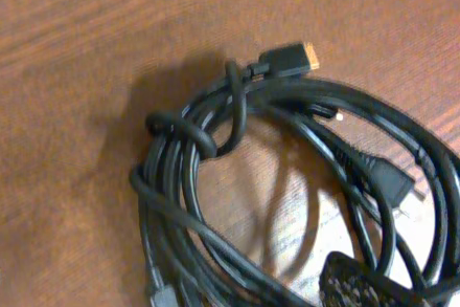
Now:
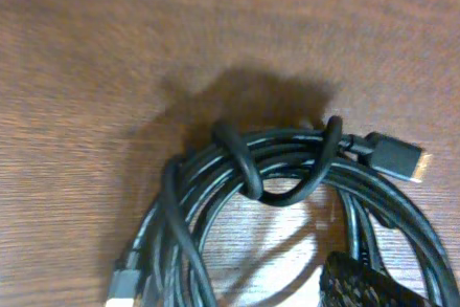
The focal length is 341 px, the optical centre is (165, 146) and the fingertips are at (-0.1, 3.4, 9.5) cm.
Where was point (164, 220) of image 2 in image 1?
[158, 219]
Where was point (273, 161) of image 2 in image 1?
[205, 114]
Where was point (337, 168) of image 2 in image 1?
[254, 92]
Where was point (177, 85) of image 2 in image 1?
[102, 116]
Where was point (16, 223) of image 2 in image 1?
out of view
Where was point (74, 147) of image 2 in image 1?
[50, 213]
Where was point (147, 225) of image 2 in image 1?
[151, 239]
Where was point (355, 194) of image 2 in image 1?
[287, 105]
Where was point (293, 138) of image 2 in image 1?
[210, 93]
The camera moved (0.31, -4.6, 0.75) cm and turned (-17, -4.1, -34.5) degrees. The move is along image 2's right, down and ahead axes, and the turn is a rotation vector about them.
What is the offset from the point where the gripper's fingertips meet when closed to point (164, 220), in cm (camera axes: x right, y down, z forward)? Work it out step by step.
Same point in image 1: (158, 219)
Lens distortion: small
With the camera's turn undone = (158, 219) rotated by (17, 4.1, 34.5) degrees = (171, 113)
Parallax in y = 113 - 220 = -107 px
Pixels from centre = 113 - 146 = -33 px
Depth = (focal length · move down - pixels from centre · move ahead) / parallax = (341 · (-4.6) - (-33) · 0.75) / (-107) = (-1568.6 - (-24.75)) / (-107) = -1543.85 / (-107) = 14.4 cm
Right of the camera = (x - centre x) · depth / focal length = (164 - 165) · 14.4 / 341 = 0.0 cm
Down from the camera = (y - centre y) · depth / focal length = (220 - 146) · 14.4 / 341 = 3.1 cm
Offset = (right, down, depth) - fingertips = (0.0, 3.1, 14.4) - (-0.1, 3.4, 9.5) = (0.1, -0.3, 4.9) cm
Between the fingers? no
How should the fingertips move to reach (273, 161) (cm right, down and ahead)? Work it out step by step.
Same point in image 1: (205, 114)
Lens distortion: small
With the camera's turn undone = (205, 114) rotated by (17, 4.1, 34.5) degrees = (275, 50)
Parallax in y = 50 - 161 = -111 px
Pixels from centre = 50 - 146 = -96 px
Depth = (focal length · move down - pixels from centre · move ahead) / parallax = (341 · (-4.6) - (-96) · 0.75) / (-111) = (-1568.6 - (-72)) / (-111) = -1496.6 / (-111) = 13.5 cm
Right of the camera = (x - centre x) · depth / focal length = (273 - 165) · 13.5 / 341 = 4.3 cm
Down from the camera = (y - centre y) · depth / focal length = (161 - 146) · 13.5 / 341 = 0.6 cm
Offset = (right, down, depth) - fingertips = (4.3, 0.6, 13.5) - (-0.1, 3.4, 9.5) = (4.4, -2.8, 4.0) cm
Between the fingers? no
